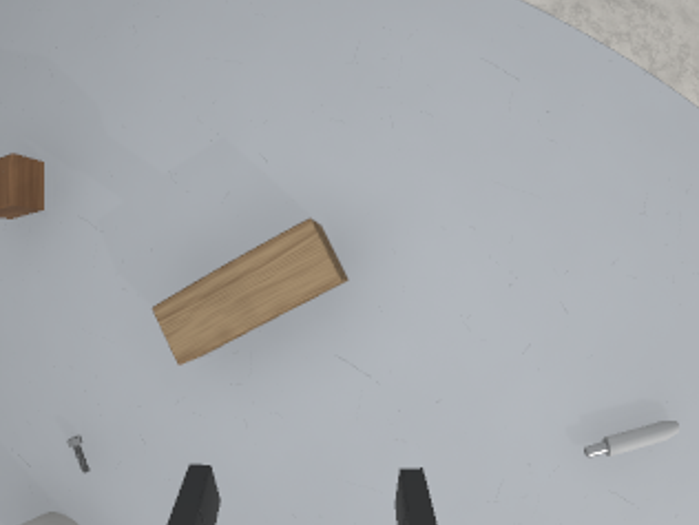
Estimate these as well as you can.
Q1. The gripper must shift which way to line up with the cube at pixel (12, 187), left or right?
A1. Left

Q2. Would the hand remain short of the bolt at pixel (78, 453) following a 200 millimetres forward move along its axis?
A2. No

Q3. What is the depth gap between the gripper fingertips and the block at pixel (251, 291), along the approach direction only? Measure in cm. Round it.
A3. 7 centimetres

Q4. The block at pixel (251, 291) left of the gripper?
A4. Yes

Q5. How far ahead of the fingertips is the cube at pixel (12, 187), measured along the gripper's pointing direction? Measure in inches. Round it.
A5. 4 inches

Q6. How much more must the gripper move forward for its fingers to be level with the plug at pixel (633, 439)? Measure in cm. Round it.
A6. 4 centimetres

